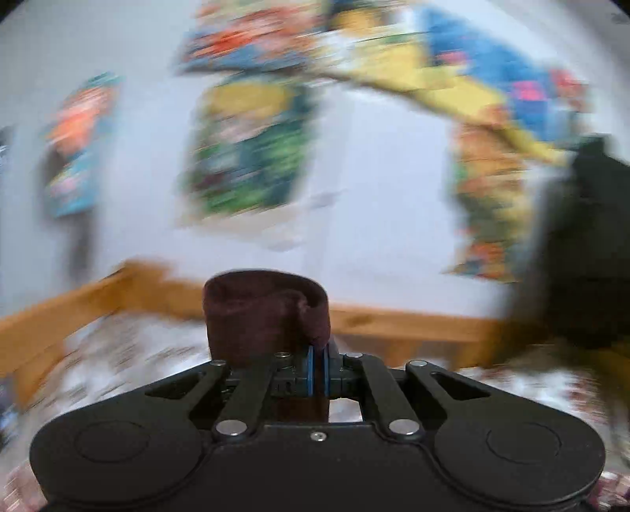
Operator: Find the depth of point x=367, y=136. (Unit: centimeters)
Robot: 59.0
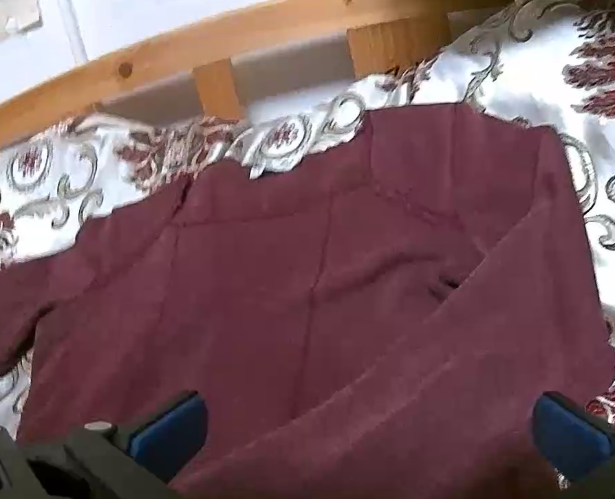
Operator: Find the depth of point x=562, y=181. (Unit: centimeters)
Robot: 28.7
